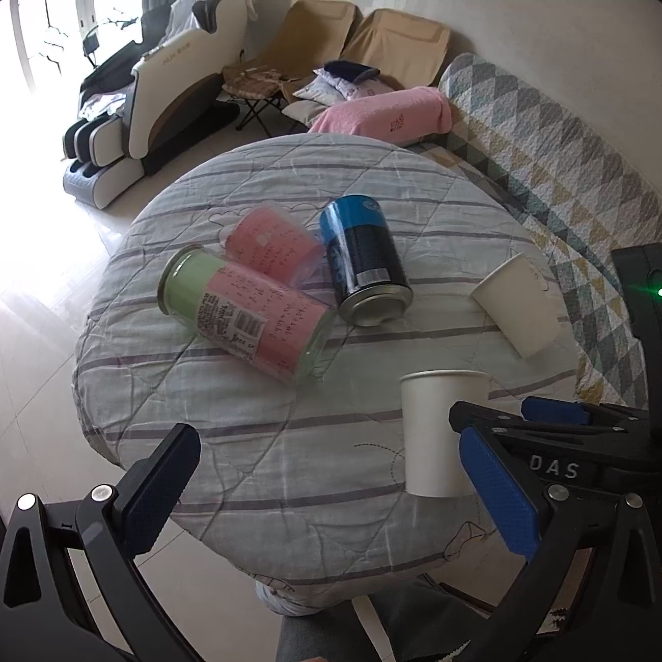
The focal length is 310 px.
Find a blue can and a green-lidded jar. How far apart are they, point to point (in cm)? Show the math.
Blue can: pixel (373, 291), depth ≈ 23.6 cm
Green-lidded jar: pixel (253, 315), depth ≈ 20.9 cm
Difference in the image plane ≈ 8.7 cm
Depth difference = 23.6 - 20.9 = 2.7 cm
Total distance = sqrt(difference in the image plane^2 + depth difference^2) = sqrt(8.7^2 + 2.7^2) = 9.1 cm
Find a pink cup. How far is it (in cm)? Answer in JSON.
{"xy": [268, 242], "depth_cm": 25.0}
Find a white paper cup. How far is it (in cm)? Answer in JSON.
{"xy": [435, 472], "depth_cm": 18.6}
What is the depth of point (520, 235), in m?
0.371
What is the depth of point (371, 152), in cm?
40.8
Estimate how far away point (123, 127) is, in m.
1.025
